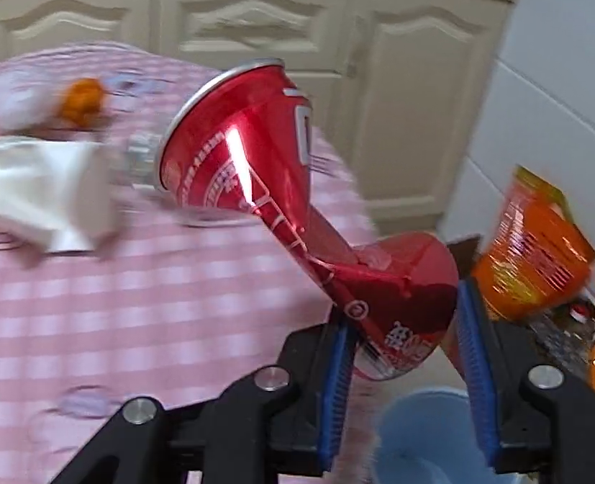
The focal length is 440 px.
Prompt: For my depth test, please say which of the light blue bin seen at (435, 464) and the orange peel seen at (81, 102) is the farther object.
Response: the light blue bin

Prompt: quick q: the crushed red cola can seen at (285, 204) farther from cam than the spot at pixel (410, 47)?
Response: Nope

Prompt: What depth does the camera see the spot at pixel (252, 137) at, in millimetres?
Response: Roughly 100 millimetres.

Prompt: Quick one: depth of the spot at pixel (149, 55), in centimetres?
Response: It's 45.8 centimetres away.

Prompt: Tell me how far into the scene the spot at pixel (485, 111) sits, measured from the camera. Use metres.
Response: About 1.053 metres.

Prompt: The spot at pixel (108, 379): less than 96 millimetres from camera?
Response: Nope

